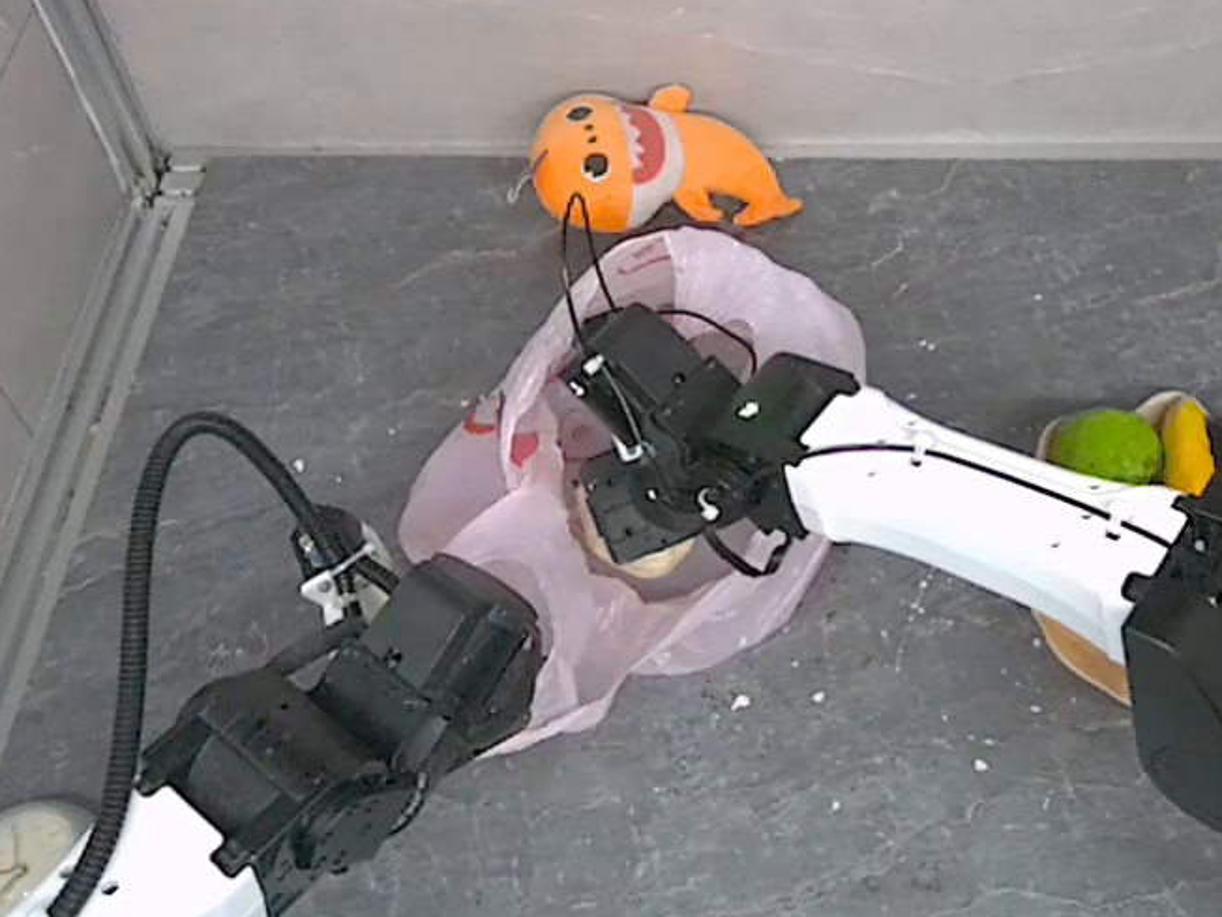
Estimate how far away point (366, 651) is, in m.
0.591
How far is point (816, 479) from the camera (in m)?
0.633
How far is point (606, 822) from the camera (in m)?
0.864
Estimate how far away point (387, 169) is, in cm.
123.1
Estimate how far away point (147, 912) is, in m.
0.483
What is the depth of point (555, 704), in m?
0.779
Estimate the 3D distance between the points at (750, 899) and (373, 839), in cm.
34.8
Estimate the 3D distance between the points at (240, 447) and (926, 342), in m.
0.599
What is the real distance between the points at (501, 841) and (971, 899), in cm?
29.3
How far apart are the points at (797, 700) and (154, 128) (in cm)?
78.5
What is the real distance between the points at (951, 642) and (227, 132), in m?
0.784
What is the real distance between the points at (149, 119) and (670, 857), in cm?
80.5
